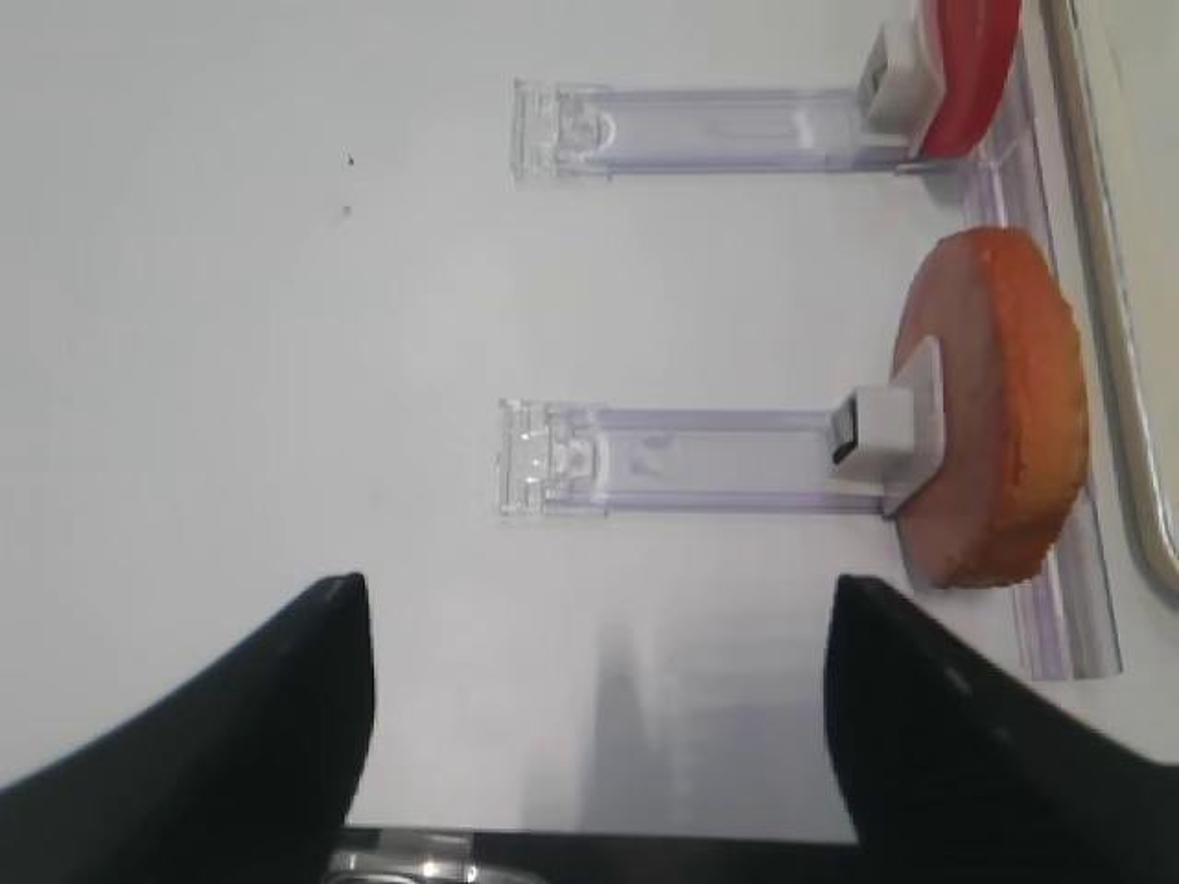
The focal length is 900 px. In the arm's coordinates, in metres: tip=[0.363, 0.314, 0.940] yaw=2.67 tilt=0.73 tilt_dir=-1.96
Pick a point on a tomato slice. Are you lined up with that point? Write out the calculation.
Tomato slice: pixel (968, 76)
Going straight down, the gripper lands at: (630, 681)
Gap right in the picture ~ 0.107 m
Gap up in the picture ~ 0.170 m
Picture right, in the arm's axes = (cos(yaw), sin(yaw)) = (cos(2.67), sin(2.67)) = (-0.891, 0.454)
Picture up, in the arm's axes = (-sin(yaw), cos(yaw)) = (-0.454, -0.891)
Move = gap right * picture right + gap up * picture up = 0.107 * (-0.891, 0.454) + 0.170 * (-0.454, -0.891) = (-0.173, -0.103) m
New position = tip + move = (0.363, 0.314) + (-0.173, -0.103) = (0.190, 0.211) m
Distance to move = sqrt((-0.173)**2 + (-0.103)**2) = 0.201 m
Lined up (within 0.02 m)? 0.201 >= 0.02, so no
